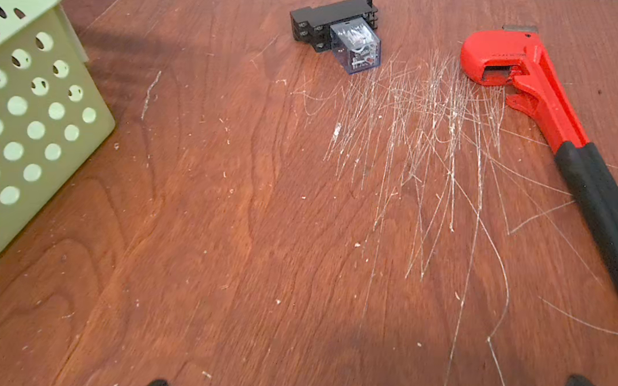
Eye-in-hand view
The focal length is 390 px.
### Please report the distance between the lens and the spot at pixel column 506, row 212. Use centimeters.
Somewhere near 19.9 cm.

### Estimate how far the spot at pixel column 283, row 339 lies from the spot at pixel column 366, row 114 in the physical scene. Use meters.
My estimate is 0.146 m.

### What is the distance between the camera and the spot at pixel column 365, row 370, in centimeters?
16.7 cm.

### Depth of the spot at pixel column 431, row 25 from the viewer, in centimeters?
About 31.8 cm.

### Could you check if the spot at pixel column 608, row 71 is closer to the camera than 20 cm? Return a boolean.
false

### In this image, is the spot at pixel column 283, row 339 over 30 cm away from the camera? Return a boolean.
false

